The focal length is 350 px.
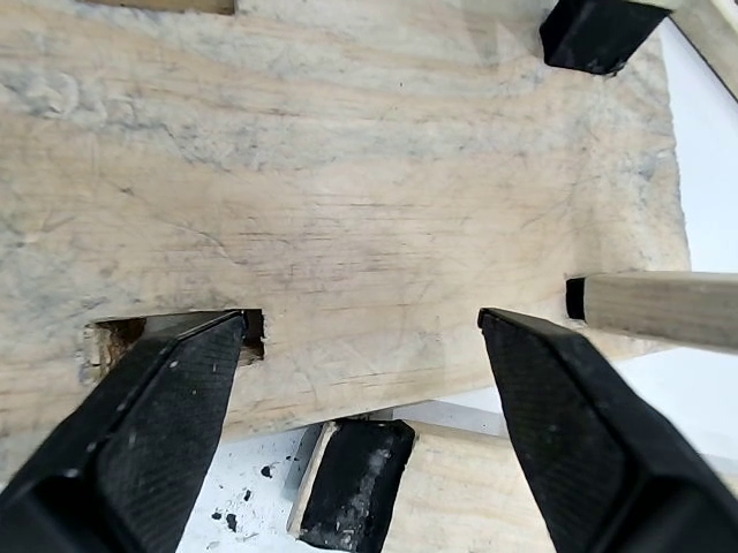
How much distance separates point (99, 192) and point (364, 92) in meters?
0.086

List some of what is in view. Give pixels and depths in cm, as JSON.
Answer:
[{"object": "pale slotted seat board", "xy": [346, 173], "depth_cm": 11.5}]

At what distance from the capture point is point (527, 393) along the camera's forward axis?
76mm

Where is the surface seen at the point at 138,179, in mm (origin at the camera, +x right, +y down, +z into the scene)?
(-63, -33, 97)

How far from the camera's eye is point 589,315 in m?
0.136

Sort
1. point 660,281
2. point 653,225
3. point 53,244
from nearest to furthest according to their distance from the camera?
point 53,244
point 660,281
point 653,225

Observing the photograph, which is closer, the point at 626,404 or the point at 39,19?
the point at 626,404

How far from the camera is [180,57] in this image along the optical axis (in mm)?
103

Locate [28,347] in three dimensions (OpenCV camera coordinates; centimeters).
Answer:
(-8.3, 1.2, 8.6)

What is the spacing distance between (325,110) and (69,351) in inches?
3.96

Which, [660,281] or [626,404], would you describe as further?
[660,281]

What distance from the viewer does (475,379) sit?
12.5 centimetres

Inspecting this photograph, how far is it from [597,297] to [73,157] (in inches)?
6.88

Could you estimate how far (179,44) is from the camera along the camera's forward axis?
10.3 cm

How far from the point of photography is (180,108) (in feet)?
0.335

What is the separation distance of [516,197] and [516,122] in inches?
1.20

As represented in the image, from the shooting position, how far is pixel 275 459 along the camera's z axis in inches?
4.63

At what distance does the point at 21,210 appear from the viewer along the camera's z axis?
0.088 m
